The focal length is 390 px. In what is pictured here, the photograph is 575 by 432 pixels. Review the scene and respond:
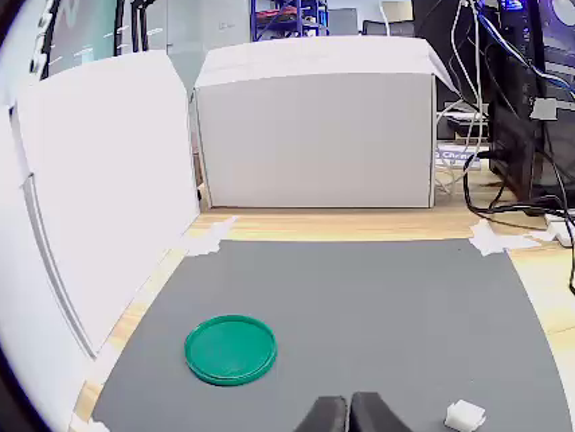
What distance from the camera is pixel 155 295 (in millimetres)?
392

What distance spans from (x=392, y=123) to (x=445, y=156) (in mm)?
268

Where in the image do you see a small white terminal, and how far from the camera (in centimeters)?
(464, 417), 18.3 centimeters

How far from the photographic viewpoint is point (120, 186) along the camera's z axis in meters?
0.374

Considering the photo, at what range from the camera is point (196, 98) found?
51.9 centimetres

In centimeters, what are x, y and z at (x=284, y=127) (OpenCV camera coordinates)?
(-0.6, -11.9, 51.0)

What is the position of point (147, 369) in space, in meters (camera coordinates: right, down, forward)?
(-0.137, 0.142, 0.282)

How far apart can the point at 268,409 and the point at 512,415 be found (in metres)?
0.182

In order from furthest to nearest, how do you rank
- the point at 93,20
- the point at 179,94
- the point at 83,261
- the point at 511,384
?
the point at 93,20 → the point at 179,94 → the point at 83,261 → the point at 511,384

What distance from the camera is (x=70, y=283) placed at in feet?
0.887

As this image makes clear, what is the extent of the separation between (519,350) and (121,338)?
1.234 feet

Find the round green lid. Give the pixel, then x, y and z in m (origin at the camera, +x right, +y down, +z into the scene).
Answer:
(231, 347), at (-0.053, 0.115, 0.307)

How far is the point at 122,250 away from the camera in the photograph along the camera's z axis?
14.78 inches

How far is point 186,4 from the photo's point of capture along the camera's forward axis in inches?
139.74

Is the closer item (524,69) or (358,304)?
(358,304)

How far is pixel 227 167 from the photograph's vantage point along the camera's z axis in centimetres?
56.2

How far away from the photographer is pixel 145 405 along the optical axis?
23.9 cm

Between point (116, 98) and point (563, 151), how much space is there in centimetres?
58.0

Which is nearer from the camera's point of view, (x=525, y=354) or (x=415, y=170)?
(x=525, y=354)
